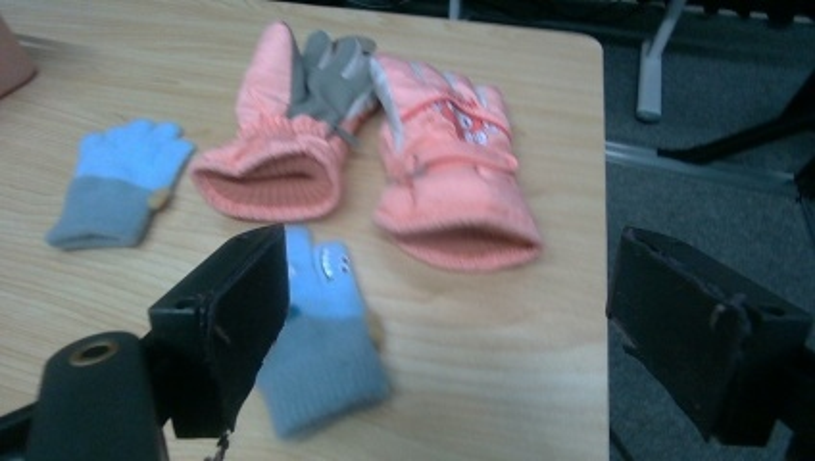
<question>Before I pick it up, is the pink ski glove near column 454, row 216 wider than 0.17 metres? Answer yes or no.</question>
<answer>no</answer>
